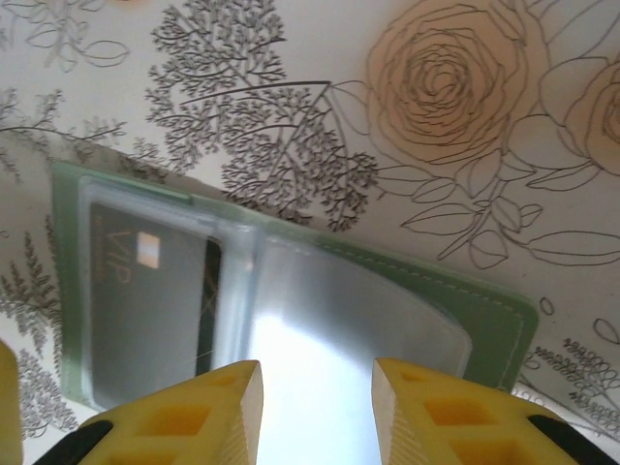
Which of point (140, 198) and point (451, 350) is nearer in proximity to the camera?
point (451, 350)

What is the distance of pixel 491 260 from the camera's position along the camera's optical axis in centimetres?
9.3

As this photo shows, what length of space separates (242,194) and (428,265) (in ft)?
0.193

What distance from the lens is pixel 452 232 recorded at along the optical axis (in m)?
0.095

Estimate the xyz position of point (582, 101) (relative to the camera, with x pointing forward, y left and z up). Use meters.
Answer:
(0.080, -0.058, 0.028)

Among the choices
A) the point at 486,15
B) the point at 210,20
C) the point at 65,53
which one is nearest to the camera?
the point at 486,15

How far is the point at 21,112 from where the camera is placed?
5.86 inches

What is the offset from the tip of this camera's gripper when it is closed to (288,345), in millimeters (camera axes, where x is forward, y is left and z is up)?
(25, 9, 0)

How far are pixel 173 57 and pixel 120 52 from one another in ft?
0.074

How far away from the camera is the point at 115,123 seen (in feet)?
0.430

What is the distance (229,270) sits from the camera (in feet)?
0.379

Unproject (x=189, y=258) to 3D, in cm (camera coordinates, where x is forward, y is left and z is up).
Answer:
(11.7, 3.8, -0.8)

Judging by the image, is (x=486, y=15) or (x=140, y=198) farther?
(x=140, y=198)

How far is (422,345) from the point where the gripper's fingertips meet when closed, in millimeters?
31

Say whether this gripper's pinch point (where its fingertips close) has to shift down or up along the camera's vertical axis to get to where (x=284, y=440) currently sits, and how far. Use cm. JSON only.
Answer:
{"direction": "down", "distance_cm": 3.5}

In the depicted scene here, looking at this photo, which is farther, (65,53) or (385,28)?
(65,53)

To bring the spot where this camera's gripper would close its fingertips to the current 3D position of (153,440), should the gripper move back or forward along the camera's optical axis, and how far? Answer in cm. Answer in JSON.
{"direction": "back", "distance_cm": 3.4}

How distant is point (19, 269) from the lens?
0.171 meters

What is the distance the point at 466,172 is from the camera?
0.091 m

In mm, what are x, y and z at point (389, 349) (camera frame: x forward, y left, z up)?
(106, -22, -33)

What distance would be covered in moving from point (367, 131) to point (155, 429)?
8.1 centimetres

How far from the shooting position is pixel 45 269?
16.3 cm

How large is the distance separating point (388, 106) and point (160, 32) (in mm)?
76

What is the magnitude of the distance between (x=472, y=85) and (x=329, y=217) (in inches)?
1.90

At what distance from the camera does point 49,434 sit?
0.620ft

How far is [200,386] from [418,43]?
0.299 ft

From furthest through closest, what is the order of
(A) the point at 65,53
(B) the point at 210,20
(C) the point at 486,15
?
(A) the point at 65,53 → (B) the point at 210,20 → (C) the point at 486,15
